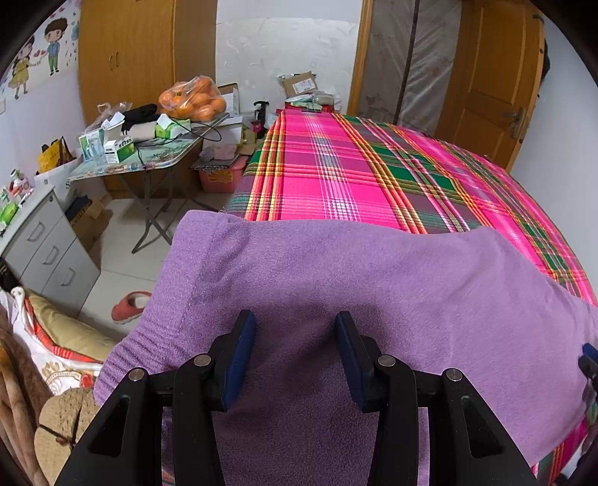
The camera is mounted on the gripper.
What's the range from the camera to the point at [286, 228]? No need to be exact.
16 cm

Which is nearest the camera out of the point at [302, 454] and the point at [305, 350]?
the point at [302, 454]

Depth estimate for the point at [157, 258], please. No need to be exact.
101 cm

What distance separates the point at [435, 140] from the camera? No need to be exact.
48 cm

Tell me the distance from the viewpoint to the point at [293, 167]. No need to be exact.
26 cm

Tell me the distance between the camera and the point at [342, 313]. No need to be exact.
11 cm

